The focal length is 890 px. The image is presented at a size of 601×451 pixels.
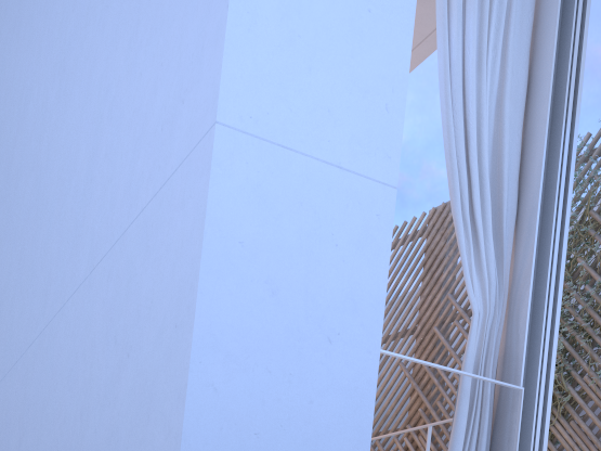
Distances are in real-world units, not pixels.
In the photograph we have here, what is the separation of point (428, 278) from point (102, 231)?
6.09 m

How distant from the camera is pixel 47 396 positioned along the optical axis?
1.39m

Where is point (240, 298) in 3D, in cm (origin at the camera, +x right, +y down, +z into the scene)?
(-5, 6, 84)

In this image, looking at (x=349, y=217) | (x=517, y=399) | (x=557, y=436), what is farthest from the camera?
(x=557, y=436)

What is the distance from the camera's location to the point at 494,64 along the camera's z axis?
3938 mm

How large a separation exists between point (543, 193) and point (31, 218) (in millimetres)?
2426

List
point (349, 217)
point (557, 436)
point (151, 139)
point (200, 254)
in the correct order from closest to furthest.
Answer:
point (200, 254)
point (349, 217)
point (151, 139)
point (557, 436)

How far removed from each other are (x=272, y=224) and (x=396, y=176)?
151 millimetres

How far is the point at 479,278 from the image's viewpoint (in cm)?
362

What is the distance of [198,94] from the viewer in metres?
0.95

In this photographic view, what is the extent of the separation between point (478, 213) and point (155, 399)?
2904 millimetres

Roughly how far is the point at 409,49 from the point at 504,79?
3001mm

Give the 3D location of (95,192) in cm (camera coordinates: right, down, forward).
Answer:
(-28, -4, 133)

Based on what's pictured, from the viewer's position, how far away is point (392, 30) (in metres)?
1.01

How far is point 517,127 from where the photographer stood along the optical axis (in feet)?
12.7

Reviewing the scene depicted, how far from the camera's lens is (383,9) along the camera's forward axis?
1008mm

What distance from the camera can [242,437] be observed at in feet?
2.61

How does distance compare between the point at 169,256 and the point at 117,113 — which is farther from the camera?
the point at 117,113

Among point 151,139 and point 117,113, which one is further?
point 117,113

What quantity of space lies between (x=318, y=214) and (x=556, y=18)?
10.8 feet

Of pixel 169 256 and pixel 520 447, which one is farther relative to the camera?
pixel 520 447

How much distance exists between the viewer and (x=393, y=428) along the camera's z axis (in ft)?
22.7

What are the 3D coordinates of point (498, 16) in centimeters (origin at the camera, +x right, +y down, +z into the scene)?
(76, -73, 401)
